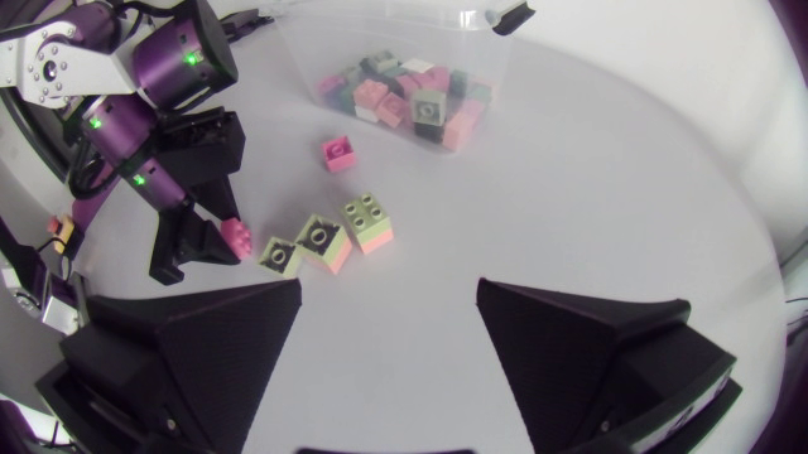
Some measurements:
> Quick check: width of the pale green duplo brick at (362, 212)?
A) 1.2 inches
B) 2.3 inches
C) 4.6 inches
A) 1.2 inches
